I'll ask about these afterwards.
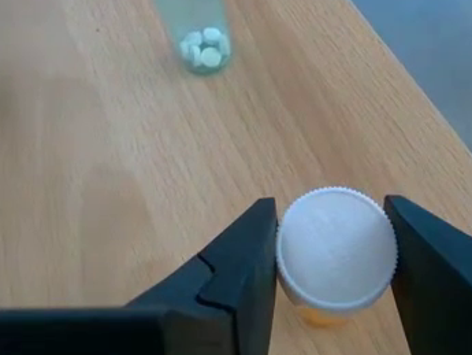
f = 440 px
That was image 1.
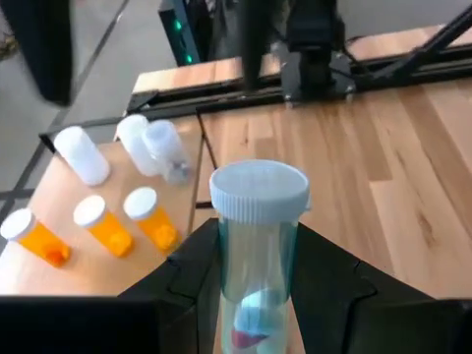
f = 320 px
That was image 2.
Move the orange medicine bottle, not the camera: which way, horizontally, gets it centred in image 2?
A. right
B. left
A
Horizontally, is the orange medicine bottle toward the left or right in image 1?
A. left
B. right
B
